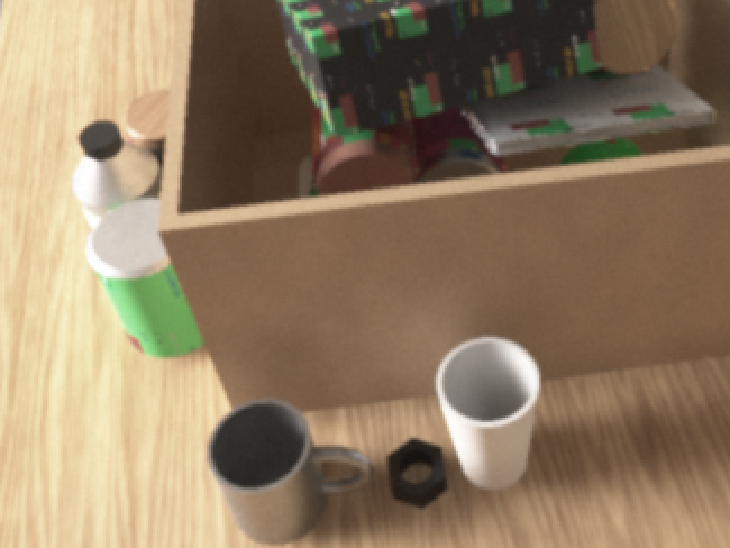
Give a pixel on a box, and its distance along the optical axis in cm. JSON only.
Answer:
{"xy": [434, 25], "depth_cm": 65.6}

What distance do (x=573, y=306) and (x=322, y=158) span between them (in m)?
0.20

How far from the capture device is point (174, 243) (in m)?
0.68

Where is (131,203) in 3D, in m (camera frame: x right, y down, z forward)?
(-0.171, -0.053, 0.837)

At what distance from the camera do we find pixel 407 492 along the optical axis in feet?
2.52

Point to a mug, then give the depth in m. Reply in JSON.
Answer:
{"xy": [268, 457], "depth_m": 0.813}

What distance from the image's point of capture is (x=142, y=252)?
0.81 metres

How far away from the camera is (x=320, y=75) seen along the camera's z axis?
0.66 metres

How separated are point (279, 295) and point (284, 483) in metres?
0.12

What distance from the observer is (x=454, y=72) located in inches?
26.42

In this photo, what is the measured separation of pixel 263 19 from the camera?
0.91 m

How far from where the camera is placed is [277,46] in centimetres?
93.3

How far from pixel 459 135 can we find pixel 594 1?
0.17 metres

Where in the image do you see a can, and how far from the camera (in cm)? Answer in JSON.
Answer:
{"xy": [142, 281], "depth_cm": 80.3}

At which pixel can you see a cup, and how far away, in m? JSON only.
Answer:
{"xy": [490, 396], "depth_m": 0.774}

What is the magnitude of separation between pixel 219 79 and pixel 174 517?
32.3cm

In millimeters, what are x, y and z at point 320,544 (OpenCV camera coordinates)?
(-29, 181, 776)

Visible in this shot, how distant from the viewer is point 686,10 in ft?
2.89
